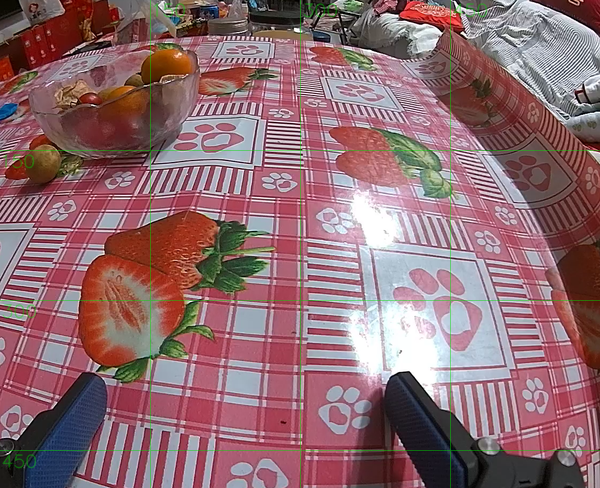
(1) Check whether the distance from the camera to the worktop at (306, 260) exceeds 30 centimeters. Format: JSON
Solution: {"value": false}
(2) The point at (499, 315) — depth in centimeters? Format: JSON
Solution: {"value_cm": 14.2}
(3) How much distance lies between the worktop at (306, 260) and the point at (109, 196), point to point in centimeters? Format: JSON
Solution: {"value_cm": 11.8}
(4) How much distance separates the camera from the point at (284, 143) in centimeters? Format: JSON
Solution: {"value_cm": 21.7}
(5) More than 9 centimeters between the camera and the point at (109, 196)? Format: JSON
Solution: {"value": true}
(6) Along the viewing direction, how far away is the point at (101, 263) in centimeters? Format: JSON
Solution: {"value_cm": 13.4}
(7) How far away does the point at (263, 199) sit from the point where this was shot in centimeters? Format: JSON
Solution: {"value_cm": 17.4}
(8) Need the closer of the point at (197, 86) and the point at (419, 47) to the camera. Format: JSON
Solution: {"value": "point at (197, 86)"}
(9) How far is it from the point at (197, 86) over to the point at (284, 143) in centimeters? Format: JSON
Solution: {"value_cm": 7.2}
